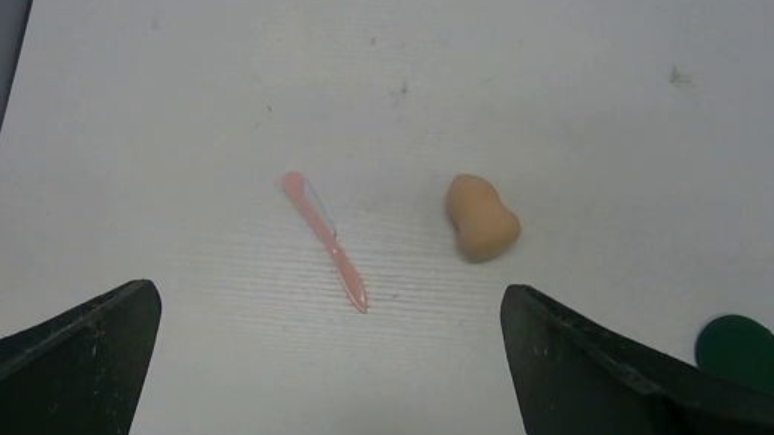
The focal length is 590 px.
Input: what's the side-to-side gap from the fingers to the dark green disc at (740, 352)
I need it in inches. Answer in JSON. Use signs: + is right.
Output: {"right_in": 9.6}
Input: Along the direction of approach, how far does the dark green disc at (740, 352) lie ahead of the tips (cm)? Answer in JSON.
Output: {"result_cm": 8.6}
